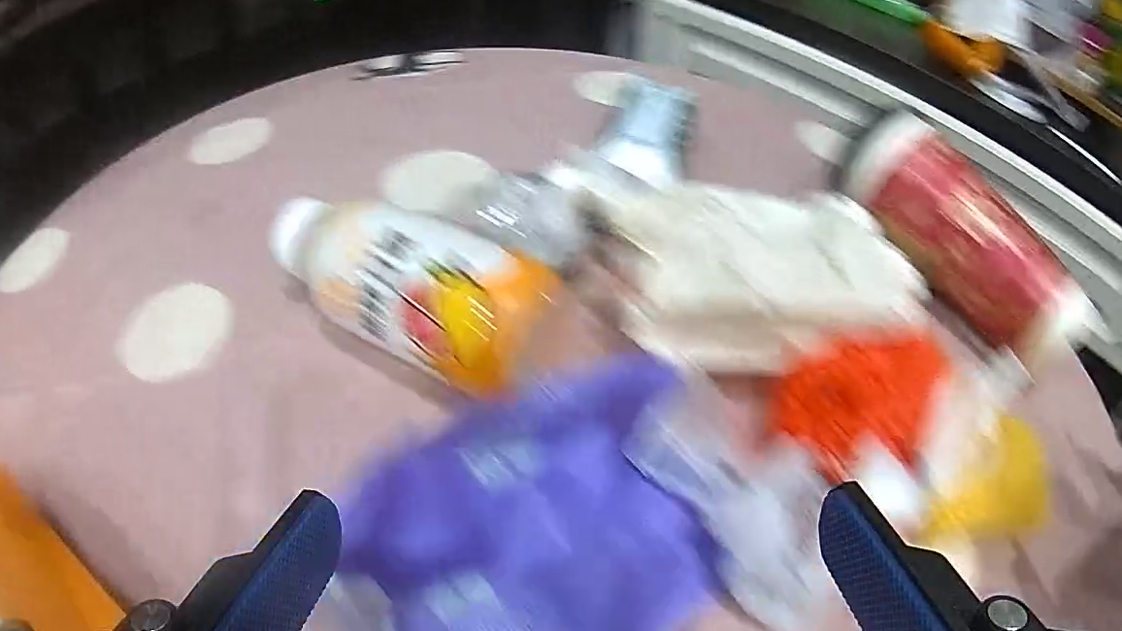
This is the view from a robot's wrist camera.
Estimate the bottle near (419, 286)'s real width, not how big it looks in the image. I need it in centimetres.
Looks like 5.8 centimeters.
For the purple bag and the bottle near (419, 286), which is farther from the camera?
The bottle is the more distant one.
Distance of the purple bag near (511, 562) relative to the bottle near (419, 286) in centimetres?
About 10.8 centimeters, straight-line.
